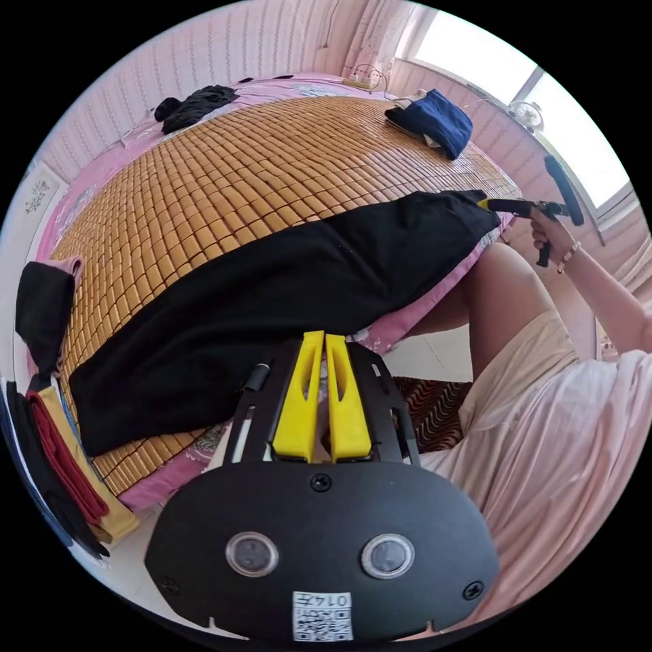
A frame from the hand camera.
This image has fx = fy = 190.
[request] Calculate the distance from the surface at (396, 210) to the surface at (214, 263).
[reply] 32.3 cm
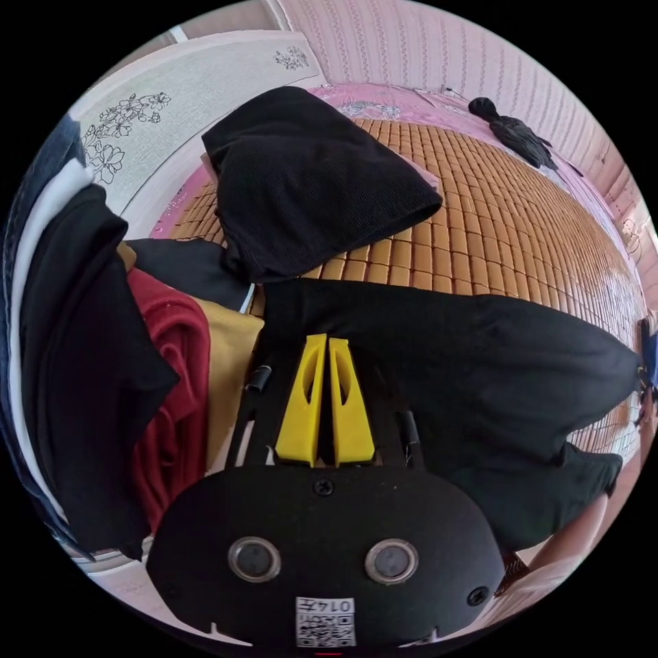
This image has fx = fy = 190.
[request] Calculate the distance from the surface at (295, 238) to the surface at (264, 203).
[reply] 5.5 cm
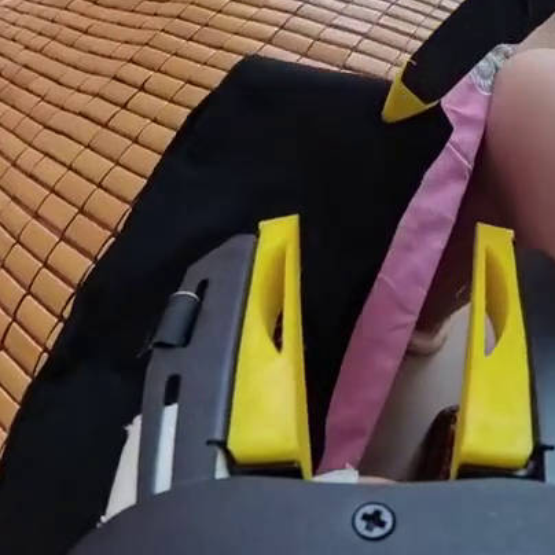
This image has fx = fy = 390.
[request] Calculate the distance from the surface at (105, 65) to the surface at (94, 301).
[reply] 27.7 cm
